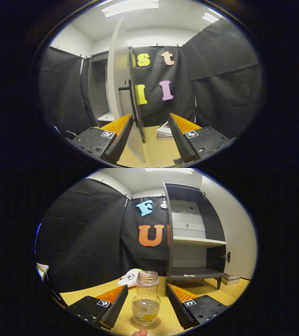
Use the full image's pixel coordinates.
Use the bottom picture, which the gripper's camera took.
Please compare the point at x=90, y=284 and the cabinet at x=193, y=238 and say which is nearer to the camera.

I'd say the cabinet at x=193, y=238.

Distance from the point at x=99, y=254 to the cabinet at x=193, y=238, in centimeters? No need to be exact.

roughly 82 centimeters

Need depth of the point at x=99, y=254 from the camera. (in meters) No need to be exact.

0.67 meters from the camera.

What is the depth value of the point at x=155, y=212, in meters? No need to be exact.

Estimated at 0.86 meters.

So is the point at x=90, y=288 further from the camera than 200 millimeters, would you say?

yep

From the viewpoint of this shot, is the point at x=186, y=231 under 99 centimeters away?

yep

